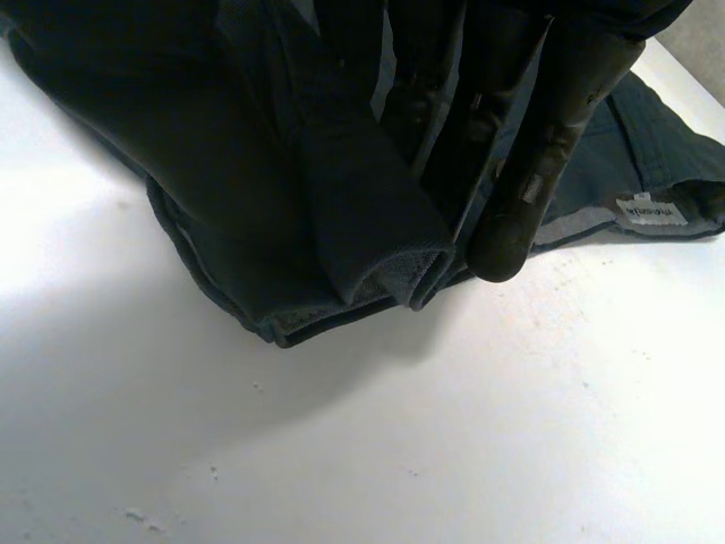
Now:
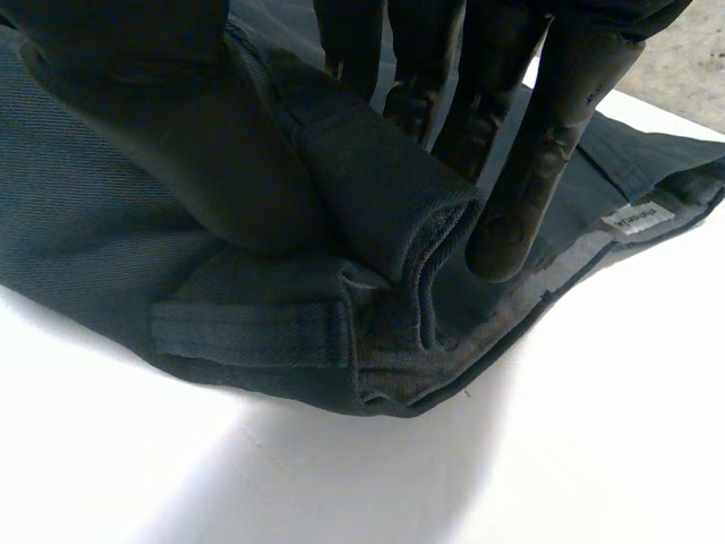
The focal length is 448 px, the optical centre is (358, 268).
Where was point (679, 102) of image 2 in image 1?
out of view
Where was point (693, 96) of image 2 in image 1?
out of view
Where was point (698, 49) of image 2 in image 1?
out of view
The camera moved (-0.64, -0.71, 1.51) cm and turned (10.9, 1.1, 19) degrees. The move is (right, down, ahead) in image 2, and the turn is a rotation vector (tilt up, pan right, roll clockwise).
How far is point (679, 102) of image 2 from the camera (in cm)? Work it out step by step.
In image 1: out of view, so can't triangulate
Estimated depth ≈ 58.7 cm
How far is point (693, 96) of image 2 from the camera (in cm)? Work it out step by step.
In image 1: out of view, so can't triangulate
Estimated depth ≈ 57.5 cm
